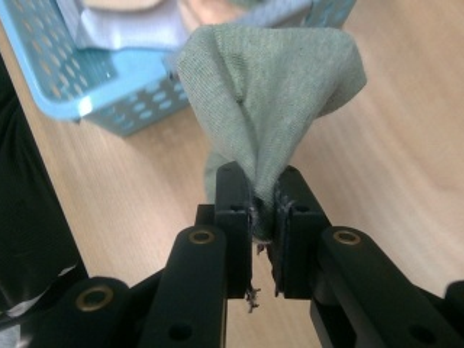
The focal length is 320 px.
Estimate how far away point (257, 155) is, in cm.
10.0
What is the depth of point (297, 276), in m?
0.081
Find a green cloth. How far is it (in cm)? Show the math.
Pixel: (268, 77)
Endpoints: (179, 63), (301, 137)
Apparent span = √((301 - 179)² + (137 - 63)²) = 143 px
Physical span ≈ 4.4 cm
Depth = focal length · physical span / apparent span = 320 · 4.4 / 143 = 9.8 cm
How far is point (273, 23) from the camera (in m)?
0.156
